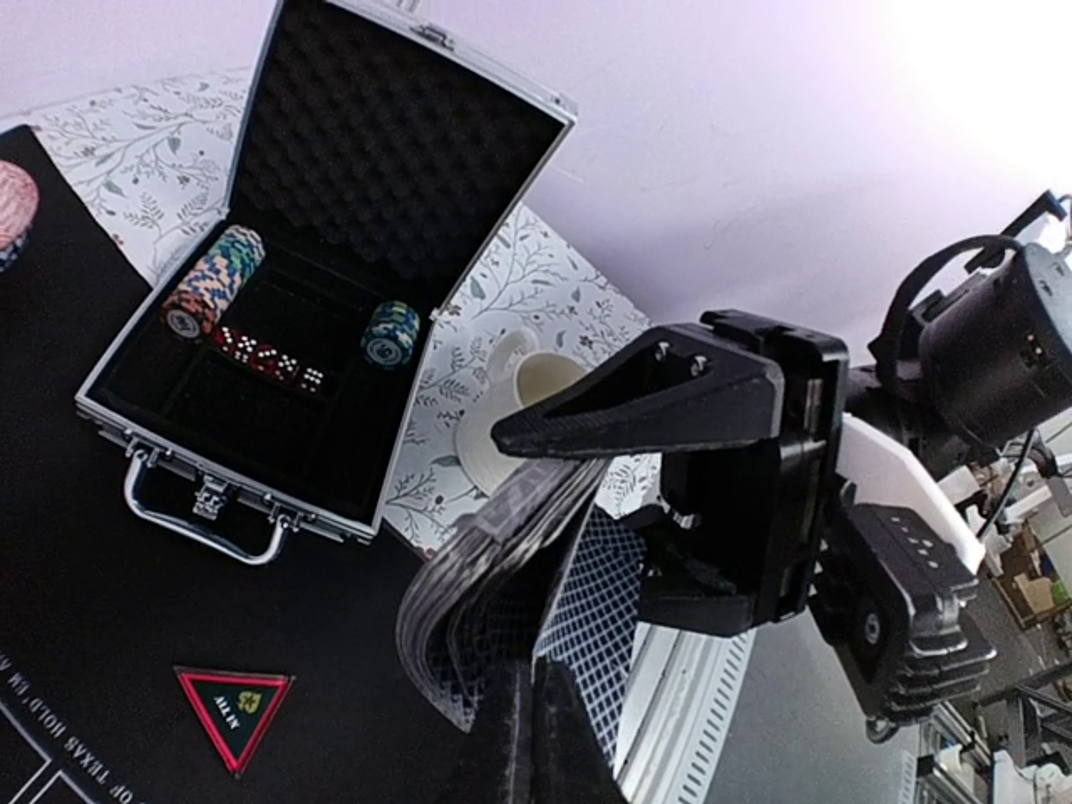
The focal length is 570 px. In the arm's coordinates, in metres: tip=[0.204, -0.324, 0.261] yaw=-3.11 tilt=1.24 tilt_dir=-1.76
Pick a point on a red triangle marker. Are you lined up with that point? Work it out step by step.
Red triangle marker: at (237, 704)
Going straight down, the gripper lands at: (288, 751)
Offset right in the picture ≈ -0.032 m
Offset up in the picture ≈ 0.019 m
Picture right, in the arm's axes = (cos(yaw), sin(yaw)) = (cos(-3.11), sin(-3.11)) = (-1.000, -0.032)
Picture up, in the arm's axes = (-sin(yaw), cos(yaw)) = (0.032, -1.000)
Move = offset right × picture right + offset up × picture up = -0.032 × (-1.000, -0.032) + 0.019 × (0.032, -1.000) = (0.033, -0.018) m
New position = tip + move = (0.204, -0.324) + (0.033, -0.018) = (0.237, -0.342) m
Distance to move = √(0.033² + (-0.018)²) = 0.038 m
Lined up (within 0.02 m)? 0.038 ≥ 0.02, so no
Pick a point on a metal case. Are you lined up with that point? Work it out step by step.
Metal case: at (298, 67)
Going straight down, the gripper lands at: (288, 751)
Offset right in the picture ≈ -0.139 m
Offset up in the picture ≈ 0.348 m
Picture right, in the arm's axes = (cos(yaw), sin(yaw)) = (cos(-3.11), sin(-3.11)) = (-1.000, -0.032)
Picture up, in the arm's axes = (-sin(yaw), cos(yaw)) = (0.032, -1.000)
Move = offset right × picture right + offset up × picture up = -0.139 × (-1.000, -0.032) + 0.348 × (0.032, -1.000) = (0.150, -0.344) m
New position = tip + move = (0.204, -0.324) + (0.150, -0.344) = (0.354, -0.668) m
Distance to move = √(0.150² + (-0.344)²) = 0.375 m
Lined up (within 0.02 m)? 0.375 ≥ 0.02, so no
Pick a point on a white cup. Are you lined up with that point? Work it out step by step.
White cup: at (526, 376)
Going straight down, the gripper lands at: (288, 751)
Offset right in the picture ≈ 0.107 m
Offset up in the picture ≈ 0.276 m
Picture right, in the arm's axes = (cos(yaw), sin(yaw)) = (cos(-3.11), sin(-3.11)) = (-1.000, -0.032)
Picture up, in the arm's axes = (-sin(yaw), cos(yaw)) = (0.032, -1.000)
Move = offset right × picture right + offset up × picture up = 0.107 × (-1.000, -0.032) + 0.276 × (0.032, -1.000) = (-0.098, -0.279) m
New position = tip + move = (0.204, -0.324) + (-0.098, -0.279) = (0.106, -0.603) m
Distance to move = √((-0.098)² + (-0.279)²) = 0.296 m
Lined up (within 0.02 m)? 0.296 ≥ 0.02, so no
